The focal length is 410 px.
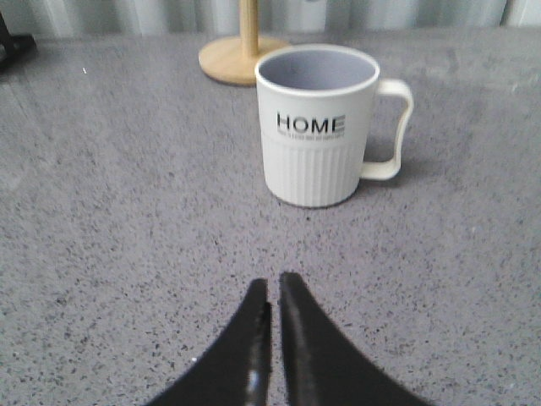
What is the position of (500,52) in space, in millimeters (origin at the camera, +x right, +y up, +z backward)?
(288, 179, -531)

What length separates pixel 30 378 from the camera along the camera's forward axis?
21.4 cm

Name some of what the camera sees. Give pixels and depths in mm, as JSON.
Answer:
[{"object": "cup", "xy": [317, 127], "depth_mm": 260}]

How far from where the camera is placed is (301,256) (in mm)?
273

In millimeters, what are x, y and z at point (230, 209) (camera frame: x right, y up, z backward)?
(-33, -12, -312)

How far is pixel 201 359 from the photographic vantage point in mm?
76

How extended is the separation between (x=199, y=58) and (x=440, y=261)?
37.7 cm

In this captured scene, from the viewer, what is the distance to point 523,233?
0.284 metres

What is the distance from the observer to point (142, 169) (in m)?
0.356

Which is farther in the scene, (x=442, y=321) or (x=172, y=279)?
(x=172, y=279)

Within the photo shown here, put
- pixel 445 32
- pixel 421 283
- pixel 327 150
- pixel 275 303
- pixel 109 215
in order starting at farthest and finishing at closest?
1. pixel 445 32
2. pixel 109 215
3. pixel 327 150
4. pixel 421 283
5. pixel 275 303

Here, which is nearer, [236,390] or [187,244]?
[236,390]

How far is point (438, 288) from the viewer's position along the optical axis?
25.0cm

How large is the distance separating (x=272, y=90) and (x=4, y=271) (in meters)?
0.208

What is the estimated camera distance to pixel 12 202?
1.062ft

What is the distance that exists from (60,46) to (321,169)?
505mm

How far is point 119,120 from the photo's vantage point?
424 millimetres

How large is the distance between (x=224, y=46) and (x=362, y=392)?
0.530 m
